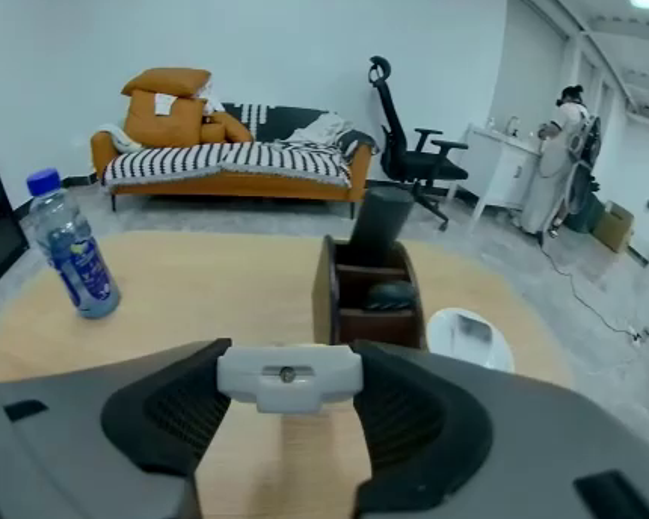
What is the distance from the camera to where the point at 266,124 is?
146.5 centimetres

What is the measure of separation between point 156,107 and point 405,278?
5.324 ft

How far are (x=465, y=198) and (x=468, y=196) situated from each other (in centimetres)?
3.8

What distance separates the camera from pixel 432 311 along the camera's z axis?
38.1 cm

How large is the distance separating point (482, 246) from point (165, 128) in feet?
7.696

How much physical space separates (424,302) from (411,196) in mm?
244

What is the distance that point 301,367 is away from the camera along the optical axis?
0.275 feet

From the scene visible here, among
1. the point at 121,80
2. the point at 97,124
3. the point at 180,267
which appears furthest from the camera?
the point at 97,124

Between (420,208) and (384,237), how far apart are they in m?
1.917

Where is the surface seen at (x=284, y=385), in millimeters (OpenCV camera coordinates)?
(-14, 47, 80)

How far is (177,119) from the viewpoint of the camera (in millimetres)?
1063

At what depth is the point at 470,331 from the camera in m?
0.333

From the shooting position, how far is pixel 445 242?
1550 millimetres

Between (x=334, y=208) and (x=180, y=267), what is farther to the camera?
(x=334, y=208)

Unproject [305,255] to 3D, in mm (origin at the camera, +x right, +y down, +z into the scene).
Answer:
(-36, -7, 438)

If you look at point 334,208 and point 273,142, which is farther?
point 334,208

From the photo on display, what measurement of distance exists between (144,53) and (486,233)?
313.3cm

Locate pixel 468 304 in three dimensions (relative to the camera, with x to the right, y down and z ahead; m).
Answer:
(0.275, 0.089, 0.411)

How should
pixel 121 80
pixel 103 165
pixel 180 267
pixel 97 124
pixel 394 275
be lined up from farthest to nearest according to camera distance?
pixel 97 124 > pixel 121 80 > pixel 103 165 > pixel 180 267 > pixel 394 275

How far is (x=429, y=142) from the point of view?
186.2 centimetres

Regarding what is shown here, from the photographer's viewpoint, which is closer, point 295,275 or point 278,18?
point 295,275

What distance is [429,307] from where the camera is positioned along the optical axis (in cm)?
38.8

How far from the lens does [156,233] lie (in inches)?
15.75
